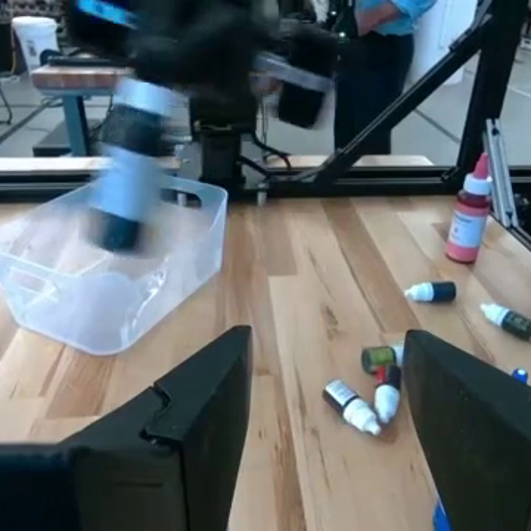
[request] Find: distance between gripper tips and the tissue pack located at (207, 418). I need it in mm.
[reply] I don't see any tissue pack in this image.
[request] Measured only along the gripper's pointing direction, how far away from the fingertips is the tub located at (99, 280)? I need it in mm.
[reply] 232mm.
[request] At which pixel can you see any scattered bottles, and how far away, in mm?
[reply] (359, 413), 334mm
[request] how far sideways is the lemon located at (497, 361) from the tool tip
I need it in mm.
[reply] This photo doesn't show any lemon.
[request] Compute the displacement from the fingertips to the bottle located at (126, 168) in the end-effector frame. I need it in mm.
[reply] 104mm to the left, 18mm up, 170mm forward.
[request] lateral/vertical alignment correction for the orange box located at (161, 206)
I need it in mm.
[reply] This photo doesn't show any orange box.
